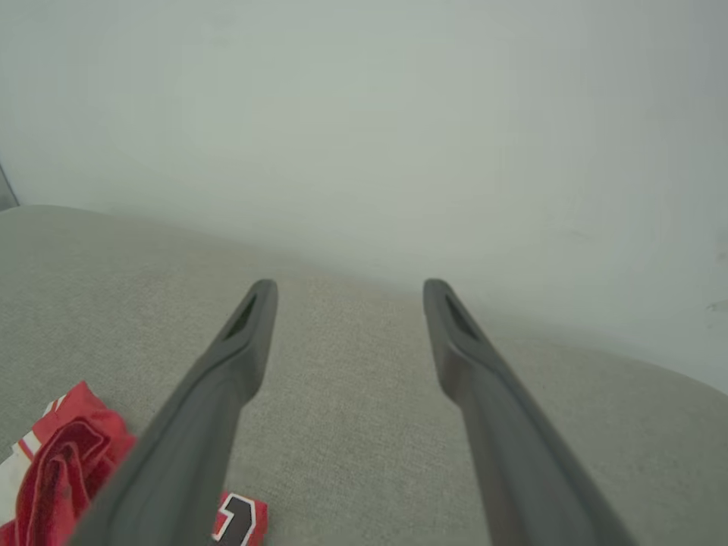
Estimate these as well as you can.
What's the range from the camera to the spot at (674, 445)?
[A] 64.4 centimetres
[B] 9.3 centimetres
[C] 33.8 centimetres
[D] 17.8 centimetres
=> [C]
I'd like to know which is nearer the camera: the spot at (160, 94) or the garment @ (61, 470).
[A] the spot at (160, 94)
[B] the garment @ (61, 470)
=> [B]
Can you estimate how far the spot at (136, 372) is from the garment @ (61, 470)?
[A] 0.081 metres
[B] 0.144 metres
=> [B]
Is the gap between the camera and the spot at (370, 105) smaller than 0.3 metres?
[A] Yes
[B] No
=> [B]
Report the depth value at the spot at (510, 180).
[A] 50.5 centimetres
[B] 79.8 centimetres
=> [A]
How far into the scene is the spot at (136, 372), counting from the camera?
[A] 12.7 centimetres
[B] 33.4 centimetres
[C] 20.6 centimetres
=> [B]
